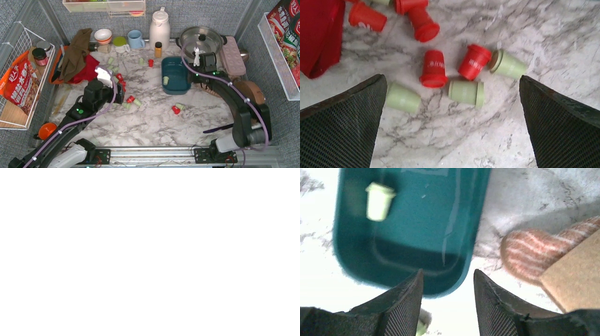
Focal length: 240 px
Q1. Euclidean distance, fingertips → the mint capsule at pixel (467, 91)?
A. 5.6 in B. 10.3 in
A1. A.

